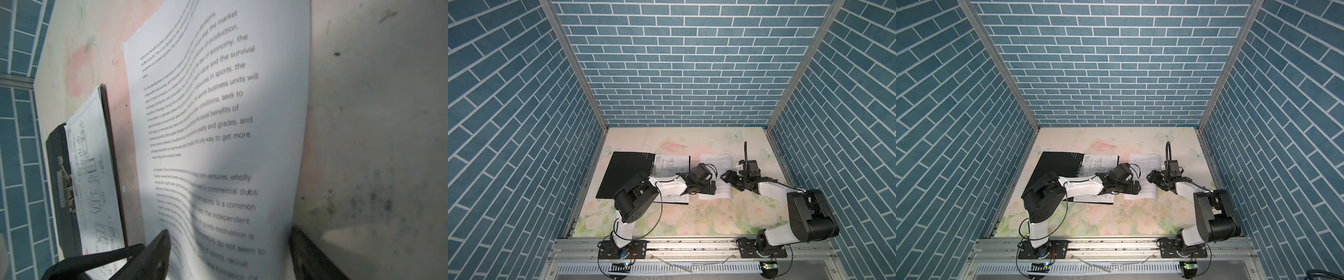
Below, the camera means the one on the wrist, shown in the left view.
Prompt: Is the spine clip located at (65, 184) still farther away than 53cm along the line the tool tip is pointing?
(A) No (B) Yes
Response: A

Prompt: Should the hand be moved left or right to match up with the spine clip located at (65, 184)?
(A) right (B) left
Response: B

